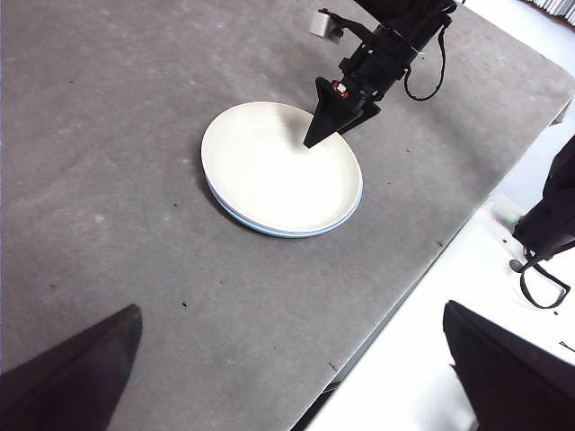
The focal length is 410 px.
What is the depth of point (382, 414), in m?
0.39
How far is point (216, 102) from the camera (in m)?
0.58
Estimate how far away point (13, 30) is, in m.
0.58
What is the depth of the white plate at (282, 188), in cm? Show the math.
Physical size ≈ 20.3 cm
Edges: (212, 123), (347, 218)
Size in pixels = √((347 − 212)² + (218 − 123)²) = 165 px
Depth = focal length × physical size ÷ size in pixels = 410 × 20.3 ÷ 165 = 50.4 cm
